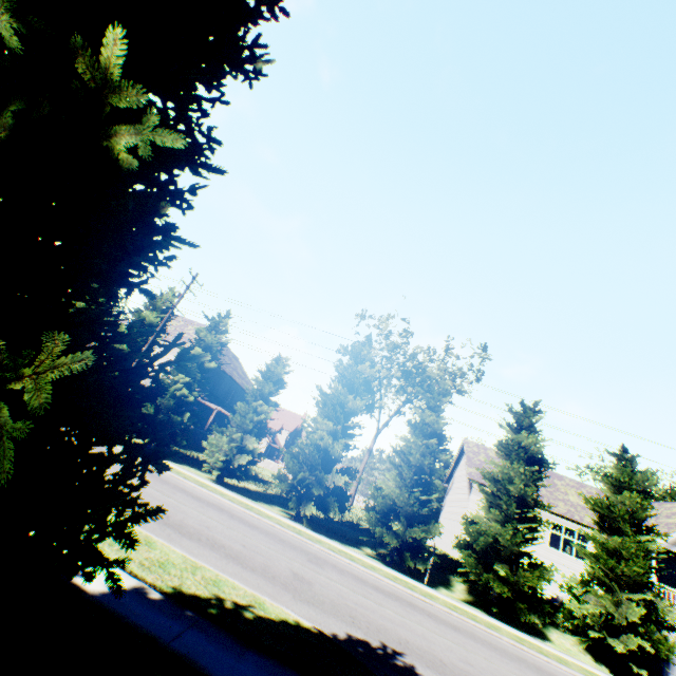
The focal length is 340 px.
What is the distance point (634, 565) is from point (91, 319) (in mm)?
23990

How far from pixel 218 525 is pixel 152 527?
3261 millimetres

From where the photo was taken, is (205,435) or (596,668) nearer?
(596,668)

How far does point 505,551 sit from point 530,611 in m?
2.49

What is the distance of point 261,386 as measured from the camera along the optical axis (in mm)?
22500

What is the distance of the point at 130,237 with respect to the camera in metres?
3.33

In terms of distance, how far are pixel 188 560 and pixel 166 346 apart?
6477mm

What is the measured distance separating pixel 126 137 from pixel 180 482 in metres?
17.0

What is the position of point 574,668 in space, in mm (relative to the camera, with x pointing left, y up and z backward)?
(-9134, -12772, -13078)

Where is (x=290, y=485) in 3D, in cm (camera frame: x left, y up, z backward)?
(275, -862, -1978)

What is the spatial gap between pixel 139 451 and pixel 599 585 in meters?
25.0

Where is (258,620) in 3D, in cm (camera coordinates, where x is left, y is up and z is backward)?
(138, -487, -583)

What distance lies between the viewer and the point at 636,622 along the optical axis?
52.6 feet

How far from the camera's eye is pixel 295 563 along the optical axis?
10.8 m

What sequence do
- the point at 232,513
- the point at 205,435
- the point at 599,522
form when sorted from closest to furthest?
1. the point at 232,513
2. the point at 599,522
3. the point at 205,435

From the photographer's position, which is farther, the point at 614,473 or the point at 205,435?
the point at 205,435

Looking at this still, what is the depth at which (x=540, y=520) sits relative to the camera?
18.1 metres

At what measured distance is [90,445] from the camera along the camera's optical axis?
3.35 metres

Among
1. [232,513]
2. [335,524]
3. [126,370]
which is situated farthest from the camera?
[335,524]

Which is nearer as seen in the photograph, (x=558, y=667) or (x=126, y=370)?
(x=126, y=370)

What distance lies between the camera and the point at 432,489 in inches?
782

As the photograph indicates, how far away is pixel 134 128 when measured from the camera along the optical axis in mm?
2178

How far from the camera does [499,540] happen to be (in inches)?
709
